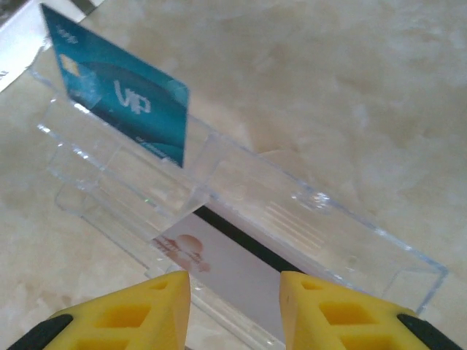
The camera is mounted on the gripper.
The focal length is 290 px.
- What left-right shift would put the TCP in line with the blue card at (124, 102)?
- 5.4 centimetres to the left
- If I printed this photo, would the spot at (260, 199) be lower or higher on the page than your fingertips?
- higher
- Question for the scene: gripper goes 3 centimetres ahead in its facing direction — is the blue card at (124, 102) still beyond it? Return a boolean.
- true
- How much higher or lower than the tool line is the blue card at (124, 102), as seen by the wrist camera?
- 4.5 centimetres up
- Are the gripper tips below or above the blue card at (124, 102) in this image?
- below
